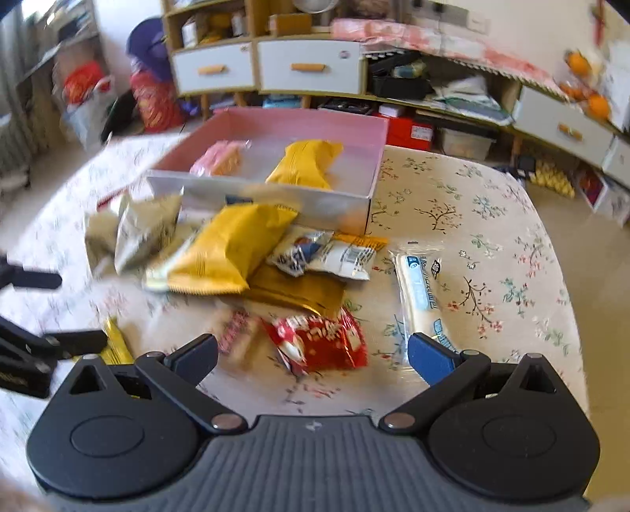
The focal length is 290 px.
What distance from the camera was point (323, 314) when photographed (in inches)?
8.11

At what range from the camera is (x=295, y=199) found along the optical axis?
251mm

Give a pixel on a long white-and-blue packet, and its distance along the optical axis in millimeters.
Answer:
(421, 292), 198 millimeters

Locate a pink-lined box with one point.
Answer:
(378, 158)

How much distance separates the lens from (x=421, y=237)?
26.7 centimetres

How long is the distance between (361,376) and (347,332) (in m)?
0.033

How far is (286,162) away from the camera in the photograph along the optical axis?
0.272m

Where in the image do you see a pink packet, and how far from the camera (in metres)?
(219, 160), 0.313 metres

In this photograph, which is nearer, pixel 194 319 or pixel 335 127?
pixel 194 319

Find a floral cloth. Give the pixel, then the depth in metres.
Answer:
(492, 236), 0.267 metres

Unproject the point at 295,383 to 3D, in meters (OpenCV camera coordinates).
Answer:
(-0.011, 0.076, 0.183)

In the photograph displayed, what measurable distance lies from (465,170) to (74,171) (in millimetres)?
1683

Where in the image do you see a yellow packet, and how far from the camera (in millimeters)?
(303, 166), 265 millimeters

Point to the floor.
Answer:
[591,315]

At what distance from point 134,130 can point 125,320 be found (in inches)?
59.23

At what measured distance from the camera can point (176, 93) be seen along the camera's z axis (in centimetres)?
108.6

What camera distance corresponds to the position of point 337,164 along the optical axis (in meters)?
0.347

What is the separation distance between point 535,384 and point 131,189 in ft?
1.477

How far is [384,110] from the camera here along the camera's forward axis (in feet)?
2.978

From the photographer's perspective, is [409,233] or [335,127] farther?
[335,127]

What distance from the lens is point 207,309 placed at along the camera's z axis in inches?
8.62

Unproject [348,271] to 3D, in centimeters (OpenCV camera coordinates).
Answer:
(2.7, 0.3, 21.7)

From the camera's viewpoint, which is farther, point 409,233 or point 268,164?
point 268,164
